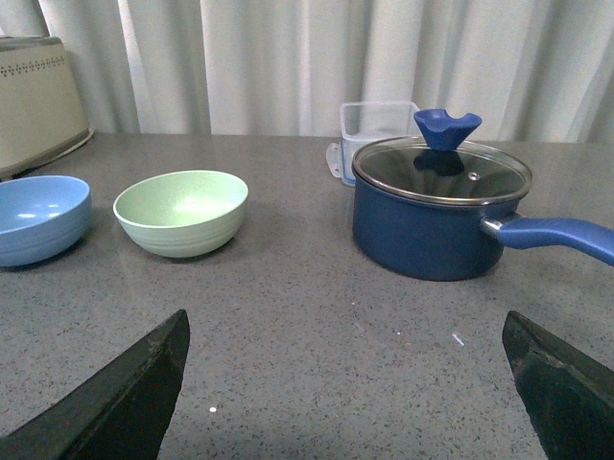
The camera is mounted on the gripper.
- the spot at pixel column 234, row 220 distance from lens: 38.1cm
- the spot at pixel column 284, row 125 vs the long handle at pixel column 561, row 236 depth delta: 52.0cm
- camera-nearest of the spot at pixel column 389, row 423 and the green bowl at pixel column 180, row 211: the spot at pixel column 389, row 423
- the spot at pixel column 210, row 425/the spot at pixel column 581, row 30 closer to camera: the spot at pixel column 210, row 425
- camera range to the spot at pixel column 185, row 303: 33.8cm
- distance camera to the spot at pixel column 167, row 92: 74.4cm
